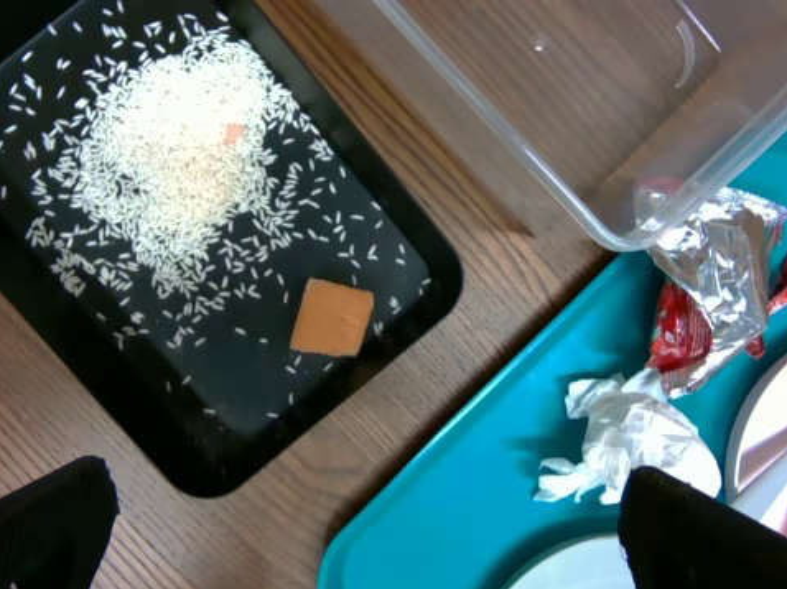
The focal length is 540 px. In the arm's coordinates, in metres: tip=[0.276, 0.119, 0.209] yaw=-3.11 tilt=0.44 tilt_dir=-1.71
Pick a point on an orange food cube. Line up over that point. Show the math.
Orange food cube: pixel (336, 305)
Spot straight below the gripper: (338, 351)
Gap right in the picture ~ 0.000 m
Gap up in the picture ~ 0.025 m
Picture right, in the arm's axes = (cos(yaw), sin(yaw)) = (cos(-3.11), sin(-3.11)) = (-1.000, -0.032)
Picture up, in the arm's axes = (-sin(yaw), cos(yaw)) = (0.032, -1.000)
Move = gap right * picture right + gap up * picture up = 0.000 * (-1.000, -0.032) + 0.025 * (0.032, -1.000) = (0.001, -0.025) m
Goal = tip + move = (0.276, 0.119) + (0.001, -0.025) = (0.277, 0.094) m
Length of the move = sqrt(0.001**2 + (-0.025)**2) = 0.025 m
Lined up before moving (within 0.02 m)? 0.025 >= 0.02, so no
